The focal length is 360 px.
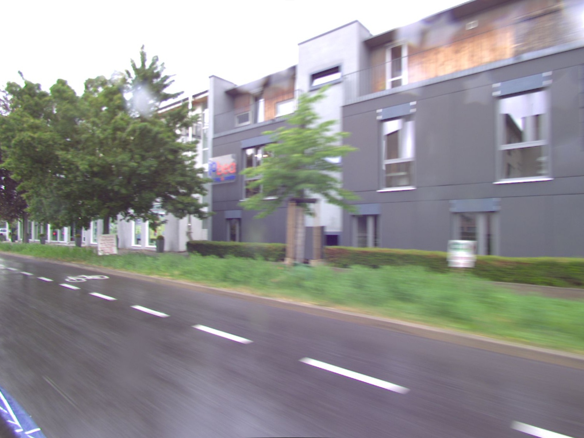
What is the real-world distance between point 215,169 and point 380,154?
31.4ft

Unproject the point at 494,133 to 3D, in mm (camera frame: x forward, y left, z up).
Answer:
(11166, -6221, 2540)

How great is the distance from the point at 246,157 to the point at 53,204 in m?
8.64

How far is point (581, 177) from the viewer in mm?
9824

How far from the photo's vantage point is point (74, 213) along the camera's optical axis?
14566 mm

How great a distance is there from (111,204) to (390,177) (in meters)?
10.9

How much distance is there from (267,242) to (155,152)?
6.44 m

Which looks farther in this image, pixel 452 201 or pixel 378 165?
pixel 378 165

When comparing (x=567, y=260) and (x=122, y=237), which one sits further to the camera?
(x=122, y=237)

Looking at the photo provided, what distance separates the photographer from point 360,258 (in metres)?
12.6

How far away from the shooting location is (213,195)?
19.8m

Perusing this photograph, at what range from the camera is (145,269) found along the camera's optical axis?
11.2 m

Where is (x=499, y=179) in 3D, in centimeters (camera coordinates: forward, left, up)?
(1120, -638, 119)

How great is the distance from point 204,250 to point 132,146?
7139 millimetres

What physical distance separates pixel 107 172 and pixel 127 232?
1436 cm

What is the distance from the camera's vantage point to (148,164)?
40.5 feet

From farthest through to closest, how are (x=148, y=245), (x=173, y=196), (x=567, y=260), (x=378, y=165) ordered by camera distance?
(x=148, y=245) → (x=173, y=196) → (x=378, y=165) → (x=567, y=260)

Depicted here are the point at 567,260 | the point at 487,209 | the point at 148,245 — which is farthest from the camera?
the point at 148,245

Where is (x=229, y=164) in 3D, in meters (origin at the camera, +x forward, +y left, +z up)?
(19.09, 3.28, 2.80)

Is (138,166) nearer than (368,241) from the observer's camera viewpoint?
Yes

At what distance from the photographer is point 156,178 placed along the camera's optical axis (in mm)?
14467

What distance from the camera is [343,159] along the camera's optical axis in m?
8.32

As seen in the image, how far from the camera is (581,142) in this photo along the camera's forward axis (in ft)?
32.4
